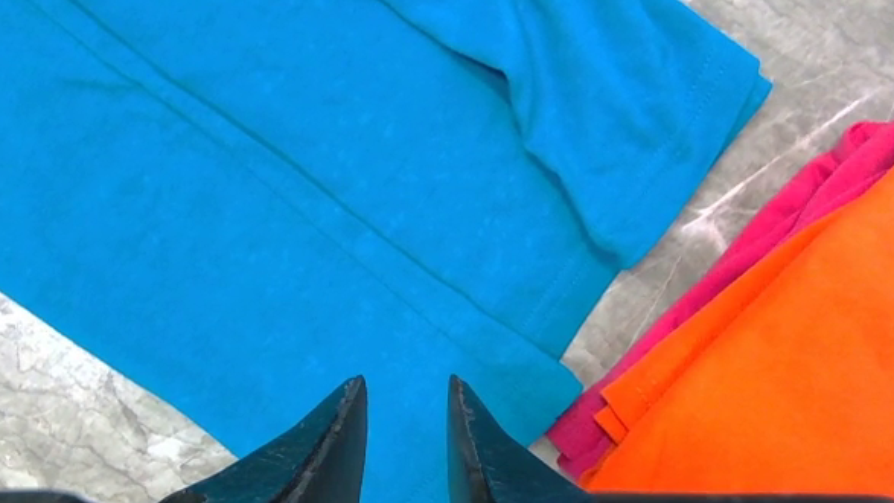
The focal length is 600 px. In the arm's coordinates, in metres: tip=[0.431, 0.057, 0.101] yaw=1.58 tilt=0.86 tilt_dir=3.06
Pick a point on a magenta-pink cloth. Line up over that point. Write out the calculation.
Magenta-pink cloth: at (846, 171)
Spot straight below the gripper: (392, 362)
Error right in the image ≈ 0.171 m
Error up in the image ≈ 0.073 m
Image right, in the arm's axes = (cos(yaw), sin(yaw)) = (cos(1.58), sin(1.58)) = (-0.009, 1.000)
Image up, in the arm's axes = (-sin(yaw), cos(yaw)) = (-1.000, -0.009)
Move = error right × image right + error up × image up = 0.171 × (-0.009, 1.000) + 0.073 × (-1.000, -0.009) = (-0.075, 0.170) m
Goal = tip + move = (0.431, 0.057) + (-0.075, 0.170) = (0.356, 0.227) m
Distance to move = √((-0.075)² + 0.170²) = 0.186 m
Lined up before the move (within 0.02 m)? 0.186 ≥ 0.02, so no
